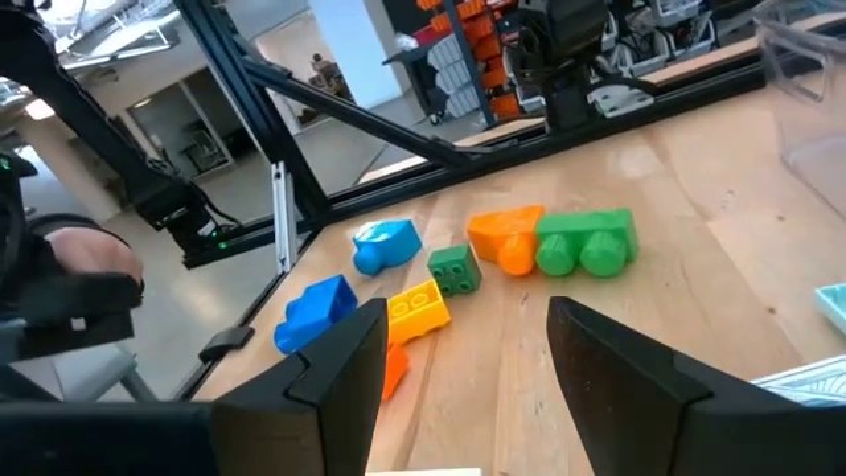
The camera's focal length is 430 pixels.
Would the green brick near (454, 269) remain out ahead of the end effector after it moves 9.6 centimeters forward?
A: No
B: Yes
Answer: B
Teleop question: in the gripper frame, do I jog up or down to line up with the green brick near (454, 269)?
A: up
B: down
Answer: B
